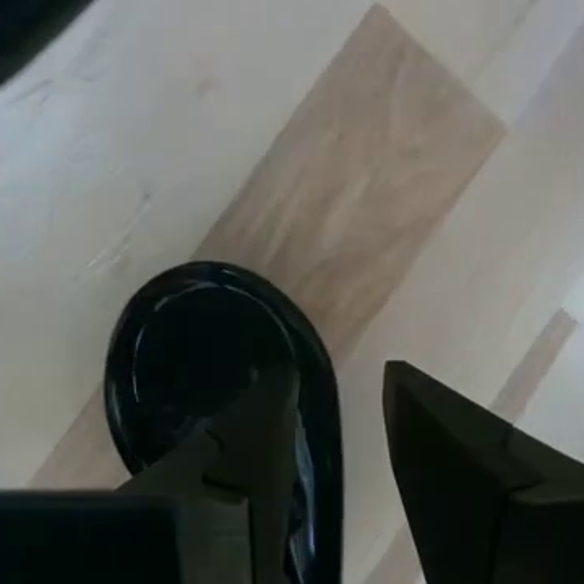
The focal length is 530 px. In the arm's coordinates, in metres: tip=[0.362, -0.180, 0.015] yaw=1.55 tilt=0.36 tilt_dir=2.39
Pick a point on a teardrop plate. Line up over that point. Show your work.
Teardrop plate: at (219, 365)
Where the gripper would land: (334, 381)
Error right in the image: about -0.025 m
Error up in the image: about 0.003 m
Image right, in the arm's axes = (cos(yaw), sin(yaw)) = (cos(1.55), sin(1.55)) = (0.021, 1.000)
Image up, in the arm's axes = (-sin(yaw), cos(yaw)) = (-1.000, 0.021)
Move = error right * image right + error up * image up = -0.025 * (0.021, 1.000) + 0.003 * (-1.000, 0.021) = (-0.004, -0.025) m
Goal = tip + move = (0.362, -0.180) + (-0.004, -0.025) = (0.358, -0.205) m
Distance to move = sqrt((-0.004)^2 + (-0.025)^2) = 0.025 m
Already lined up (within 0.02 m)? 0.025 >= 0.02, so no
